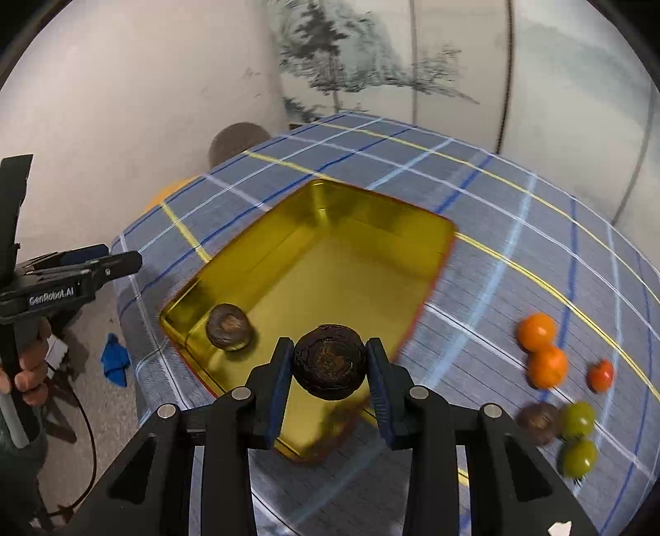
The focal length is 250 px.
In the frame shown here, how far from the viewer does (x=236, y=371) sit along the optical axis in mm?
199

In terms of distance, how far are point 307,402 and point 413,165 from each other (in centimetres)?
38.9

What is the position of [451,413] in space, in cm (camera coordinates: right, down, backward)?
(3.7, 4.0, -6.2)

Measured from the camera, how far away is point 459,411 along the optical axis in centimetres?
6.8

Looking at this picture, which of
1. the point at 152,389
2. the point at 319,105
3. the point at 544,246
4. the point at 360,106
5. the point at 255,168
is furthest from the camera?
the point at 319,105

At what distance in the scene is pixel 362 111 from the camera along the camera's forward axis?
1128 millimetres

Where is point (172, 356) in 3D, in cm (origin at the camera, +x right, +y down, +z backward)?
(-15.5, 7.7, -21.1)

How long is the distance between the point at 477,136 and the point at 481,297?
810mm

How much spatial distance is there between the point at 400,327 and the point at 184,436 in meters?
0.185

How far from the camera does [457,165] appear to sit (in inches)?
15.07

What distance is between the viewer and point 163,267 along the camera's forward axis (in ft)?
0.970

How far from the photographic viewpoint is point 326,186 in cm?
28.4

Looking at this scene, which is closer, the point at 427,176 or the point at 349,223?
the point at 349,223

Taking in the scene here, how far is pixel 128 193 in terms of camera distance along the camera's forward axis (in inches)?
44.82

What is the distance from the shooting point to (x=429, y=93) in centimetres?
78.3

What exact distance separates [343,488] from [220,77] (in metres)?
1.855

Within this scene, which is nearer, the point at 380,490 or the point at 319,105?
the point at 380,490

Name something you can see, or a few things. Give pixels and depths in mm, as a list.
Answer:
- gold tin (429, 264): 247 mm
- plaid tablecloth (495, 198): 314 mm
- dark brown round fruit (329, 362): 107 mm
